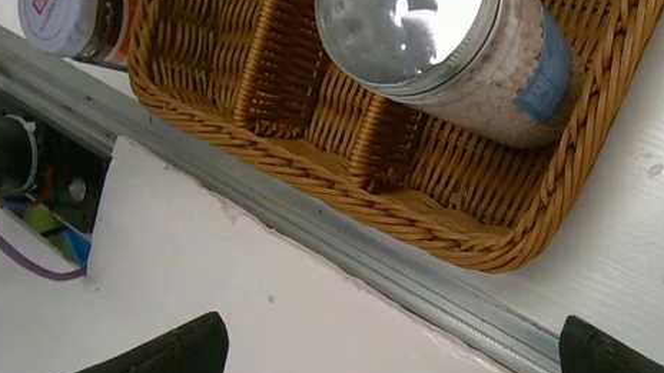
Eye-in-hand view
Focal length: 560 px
How far to the side of the end effector does the metal rail at pixel <430, 299> lie? Tell me briefly.

Roughly 14 mm right for the metal rail at pixel <430, 299>.

Give me the range from the camera to the metal rail at pixel <430, 299>. Tell me briefly.

Somewhere near 338 mm.

